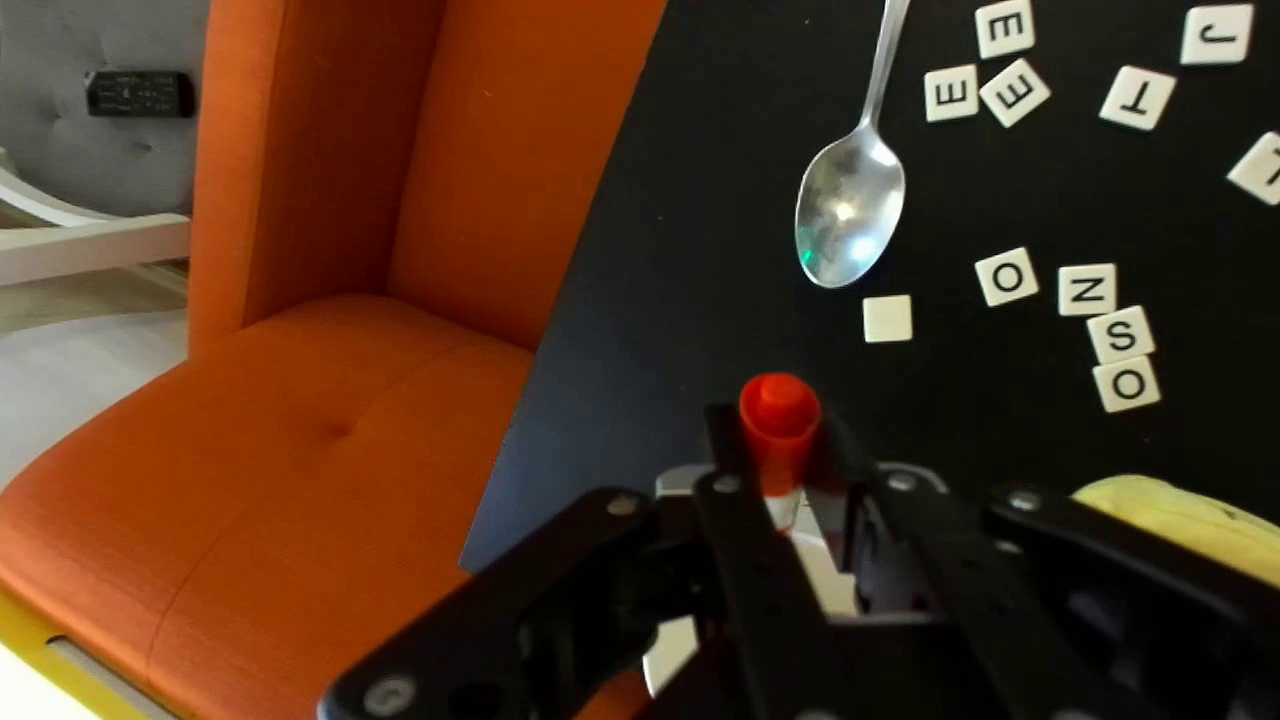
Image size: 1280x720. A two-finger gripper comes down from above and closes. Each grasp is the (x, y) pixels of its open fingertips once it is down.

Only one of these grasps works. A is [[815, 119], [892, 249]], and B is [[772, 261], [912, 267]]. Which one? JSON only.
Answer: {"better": "B", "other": "slips"}

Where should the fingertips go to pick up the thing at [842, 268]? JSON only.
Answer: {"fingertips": [[777, 182], [934, 185]]}

